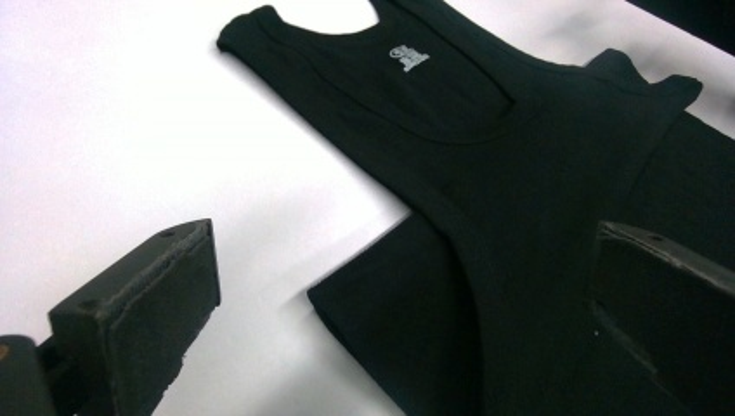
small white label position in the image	x=411, y=58
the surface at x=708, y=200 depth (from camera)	26.4 cm
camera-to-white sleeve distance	Not in frame
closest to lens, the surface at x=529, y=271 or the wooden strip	Not found
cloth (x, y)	x=486, y=113
